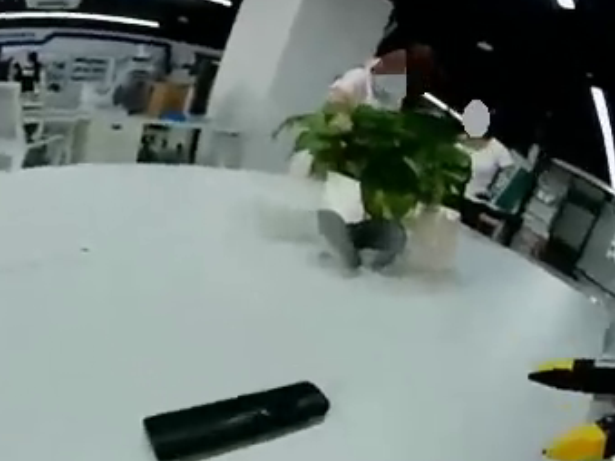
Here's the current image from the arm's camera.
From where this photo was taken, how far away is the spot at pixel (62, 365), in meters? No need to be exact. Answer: Approximately 0.26 meters.
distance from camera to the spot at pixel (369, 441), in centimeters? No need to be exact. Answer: Somewhere near 28 centimeters.
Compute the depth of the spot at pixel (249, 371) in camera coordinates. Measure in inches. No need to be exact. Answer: Looks like 13 inches.
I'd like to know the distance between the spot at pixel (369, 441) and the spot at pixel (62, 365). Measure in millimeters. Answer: 271 millimeters
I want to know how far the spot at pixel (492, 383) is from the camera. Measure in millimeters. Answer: Around 418 millimeters.
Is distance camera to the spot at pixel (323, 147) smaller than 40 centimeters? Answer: no
